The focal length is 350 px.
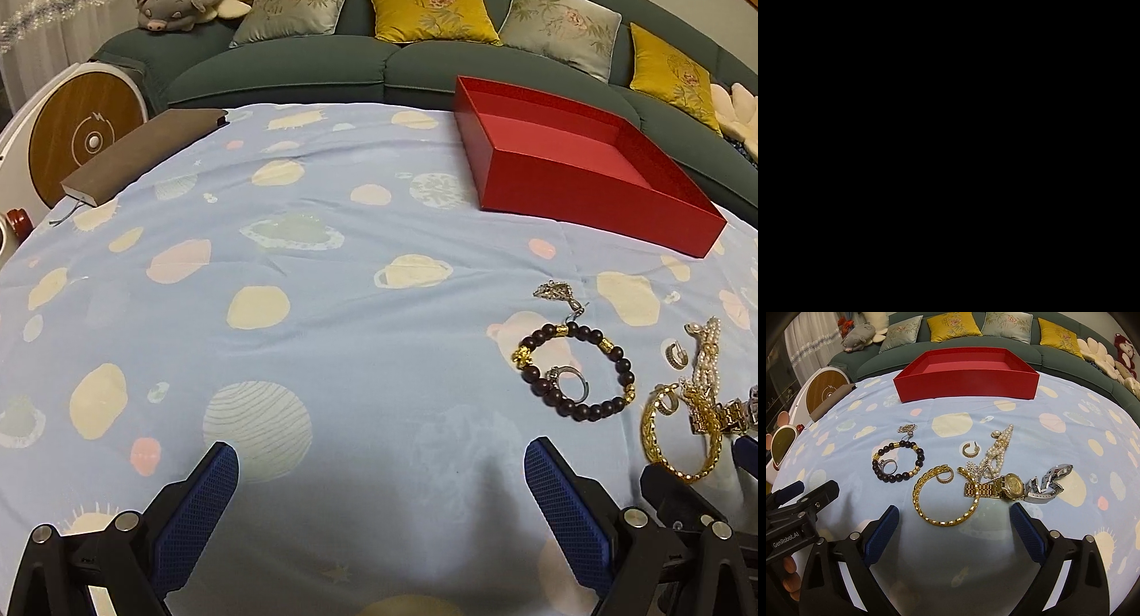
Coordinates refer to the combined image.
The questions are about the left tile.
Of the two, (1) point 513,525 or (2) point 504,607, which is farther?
(1) point 513,525

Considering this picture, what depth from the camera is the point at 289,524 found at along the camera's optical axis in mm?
113

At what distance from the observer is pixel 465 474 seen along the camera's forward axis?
12.7cm

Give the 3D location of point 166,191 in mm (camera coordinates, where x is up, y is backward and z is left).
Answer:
(113, -276, 195)

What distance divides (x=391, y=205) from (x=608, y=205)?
0.16 meters

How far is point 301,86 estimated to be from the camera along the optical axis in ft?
2.65

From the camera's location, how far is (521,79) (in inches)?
28.54

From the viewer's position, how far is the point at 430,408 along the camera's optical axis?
0.15 meters

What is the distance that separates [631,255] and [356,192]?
21.6 cm

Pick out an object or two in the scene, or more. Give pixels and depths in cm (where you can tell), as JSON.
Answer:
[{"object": "brown notebook", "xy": [146, 150], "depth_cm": 32.6}, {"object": "open red box", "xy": [582, 190], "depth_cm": 21.2}, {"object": "dark bead bracelet", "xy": [625, 372]}]

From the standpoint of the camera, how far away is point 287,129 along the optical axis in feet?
1.15

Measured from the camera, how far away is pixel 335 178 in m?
0.27

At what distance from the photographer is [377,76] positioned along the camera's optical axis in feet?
2.56

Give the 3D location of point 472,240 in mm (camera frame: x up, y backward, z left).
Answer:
(44, -221, -60)

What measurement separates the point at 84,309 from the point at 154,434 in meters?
0.13

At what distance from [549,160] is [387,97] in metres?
0.78

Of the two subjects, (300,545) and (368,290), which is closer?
(300,545)

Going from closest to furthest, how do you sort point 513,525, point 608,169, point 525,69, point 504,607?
point 504,607 → point 513,525 → point 608,169 → point 525,69
